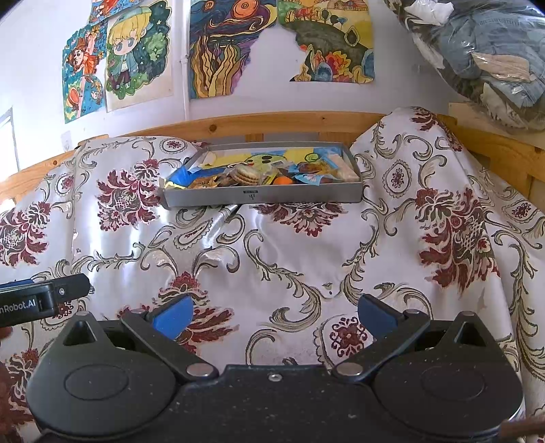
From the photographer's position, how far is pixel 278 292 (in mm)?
313

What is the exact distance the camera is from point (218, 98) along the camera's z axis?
2.100ft

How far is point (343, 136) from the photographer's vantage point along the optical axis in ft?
1.98

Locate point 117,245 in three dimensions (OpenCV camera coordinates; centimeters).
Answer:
(-26.3, 1.8, 36.6)

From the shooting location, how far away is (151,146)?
519 mm

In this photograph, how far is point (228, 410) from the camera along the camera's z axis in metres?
0.04

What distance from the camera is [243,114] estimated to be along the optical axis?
61.2 cm

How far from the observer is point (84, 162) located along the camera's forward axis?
436 millimetres

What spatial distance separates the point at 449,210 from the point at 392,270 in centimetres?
11.3

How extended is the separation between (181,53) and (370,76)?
0.55 m

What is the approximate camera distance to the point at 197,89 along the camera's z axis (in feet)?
2.05

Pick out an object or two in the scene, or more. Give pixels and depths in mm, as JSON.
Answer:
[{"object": "tray", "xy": [262, 198], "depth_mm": 419}]

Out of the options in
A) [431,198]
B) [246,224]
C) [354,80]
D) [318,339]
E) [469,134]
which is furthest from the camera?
[354,80]

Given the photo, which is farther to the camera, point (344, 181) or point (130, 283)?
point (344, 181)

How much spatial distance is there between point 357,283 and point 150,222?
0.36 meters

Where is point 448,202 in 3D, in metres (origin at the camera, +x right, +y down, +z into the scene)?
(0.237, -0.044, 0.290)

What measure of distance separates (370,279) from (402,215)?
0.415 ft

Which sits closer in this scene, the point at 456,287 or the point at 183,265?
the point at 456,287
